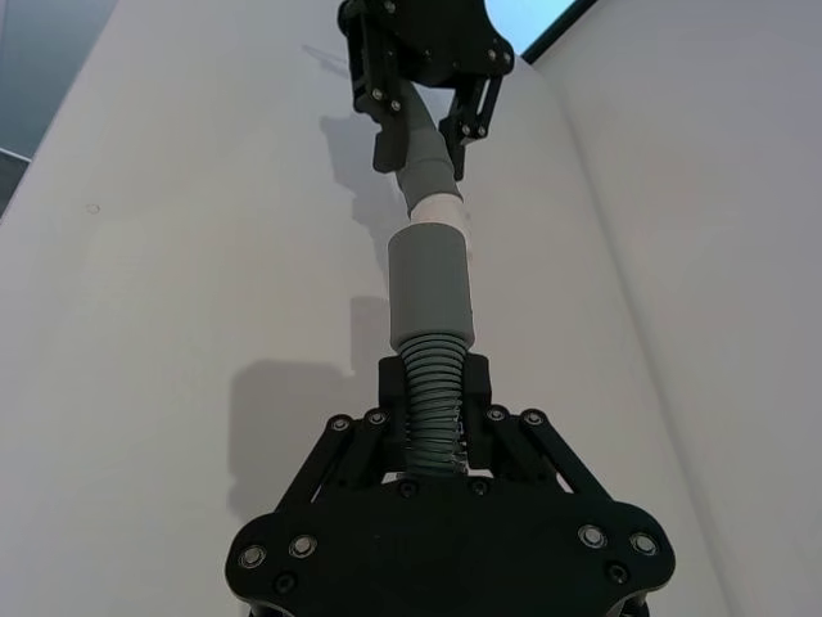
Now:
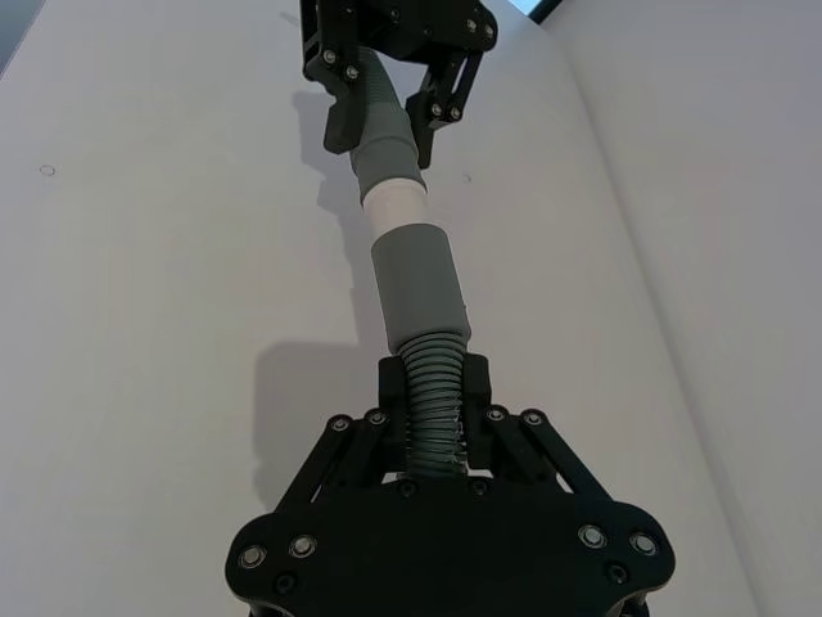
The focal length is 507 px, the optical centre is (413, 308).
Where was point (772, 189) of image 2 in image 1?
[749, 229]
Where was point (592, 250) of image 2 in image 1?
[582, 282]
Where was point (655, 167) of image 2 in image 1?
[641, 204]
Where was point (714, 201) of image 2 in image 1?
[696, 237]
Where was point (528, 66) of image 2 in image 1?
[522, 104]
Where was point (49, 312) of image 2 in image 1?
[96, 340]
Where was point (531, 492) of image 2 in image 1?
on the gripper
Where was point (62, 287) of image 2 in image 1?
[106, 316]
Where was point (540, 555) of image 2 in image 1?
on the gripper
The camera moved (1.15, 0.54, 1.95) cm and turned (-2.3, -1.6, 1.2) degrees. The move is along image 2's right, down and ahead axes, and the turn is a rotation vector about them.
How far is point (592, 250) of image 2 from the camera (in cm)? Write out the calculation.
In image 1: (582, 282)
Lens distortion: small
Without the rotation = (582, 282) rotated by (2.3, 1.6, -1.2) degrees = (598, 257)
Parallax in y = 257 - 250 = 7 px, too small to triangulate
Depth ≈ 45.3 cm
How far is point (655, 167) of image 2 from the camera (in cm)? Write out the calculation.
In image 1: (641, 204)
Lens distortion: small
Without the rotation = (641, 204) rotated by (2.3, 1.6, -1.2) degrees = (658, 176)
Parallax in y = 176 - 167 = 9 px, too small to triangulate
Depth ≈ 58.0 cm
